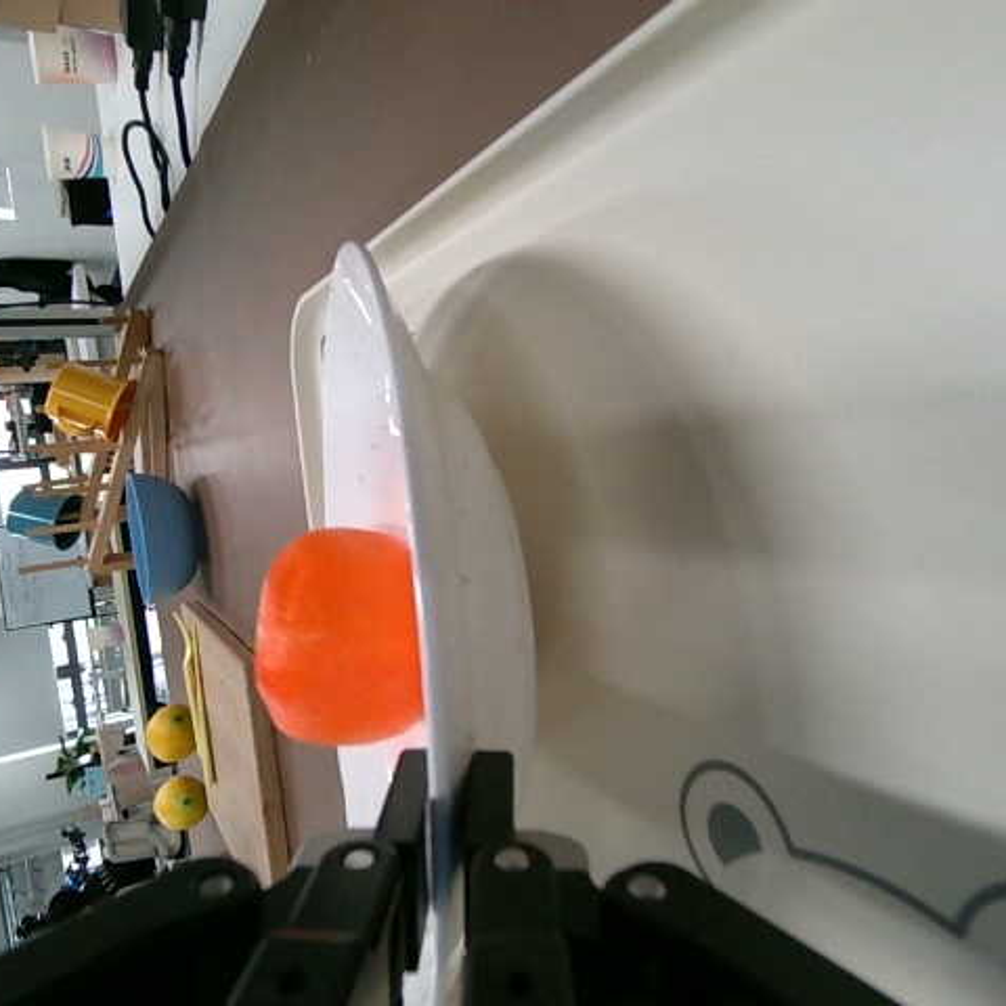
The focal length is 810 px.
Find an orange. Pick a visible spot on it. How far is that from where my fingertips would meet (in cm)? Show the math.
Where the fingertips would meet: at (457, 801), depth ≈ 16.4 cm
Orange: at (334, 640), depth ≈ 22.1 cm
Forward = object depth - fingertip depth = 22.1 - 16.4 = 5.7 cm
Right of the fingertips ≈ -3.7 cm
Down from the fingertips ≈ -2.3 cm
Total distance = √(forward² + right² + down²) = √(5.7² + (-3.7)² + (-2.3)²) = 7.2 cm
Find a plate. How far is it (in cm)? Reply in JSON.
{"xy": [470, 577], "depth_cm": 16.5}
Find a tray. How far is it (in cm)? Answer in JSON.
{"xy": [791, 315], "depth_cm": 15.3}
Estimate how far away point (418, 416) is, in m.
0.160
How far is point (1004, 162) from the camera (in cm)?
11.7
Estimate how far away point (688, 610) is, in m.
0.188
